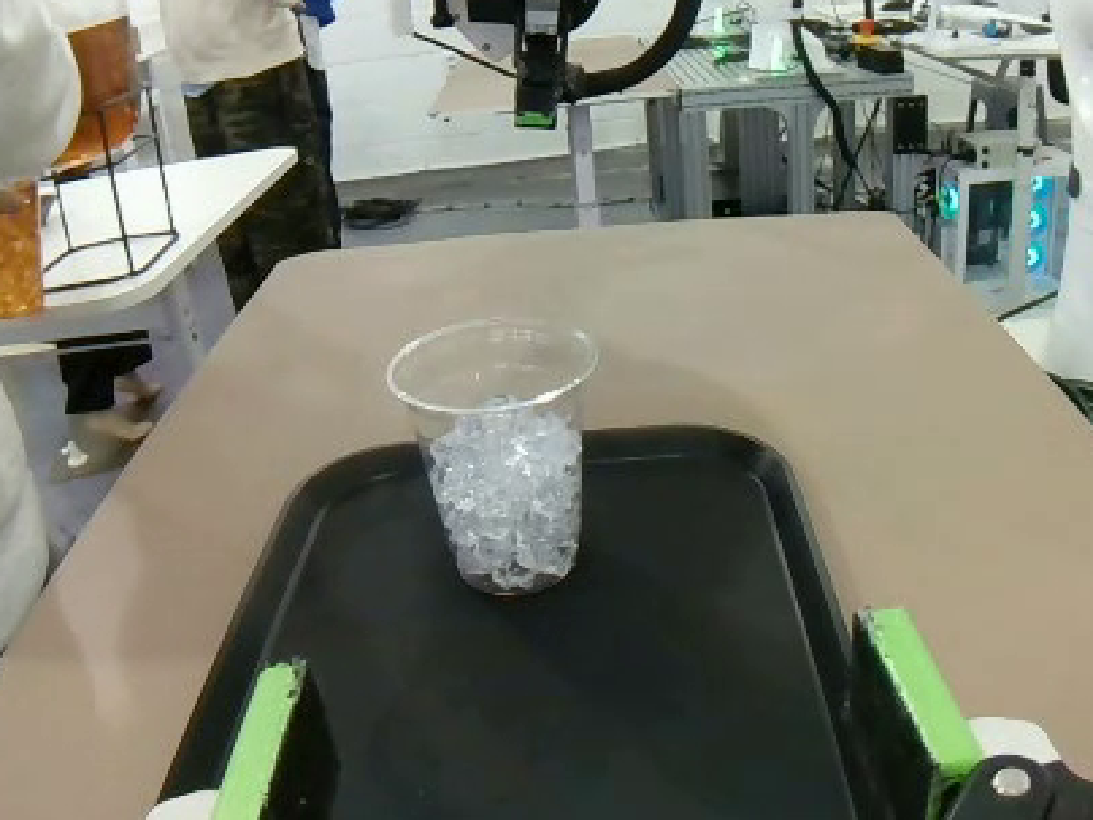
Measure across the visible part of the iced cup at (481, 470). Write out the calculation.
True size ≈ 12.2 cm
Endpoints: (470, 583), (497, 319)
Size in the image = √((497 − 470)² + (583 − 319)²) = 265 px
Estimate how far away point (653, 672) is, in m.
0.389
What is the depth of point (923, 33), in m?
2.333
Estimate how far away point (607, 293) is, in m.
0.758
